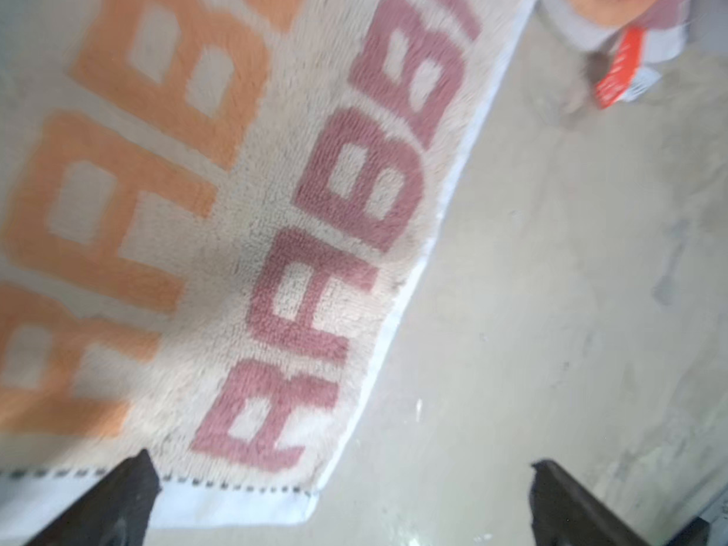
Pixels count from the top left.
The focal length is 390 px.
Pixel column 51, row 38 is at a depth of 87 millimeters.
The camera sees pixel column 356, row 233 at a depth of 142 millimeters.
In the real scene, pixel column 206, row 377 and pixel column 51, row 38 are separated by 94 millimeters, point to point.
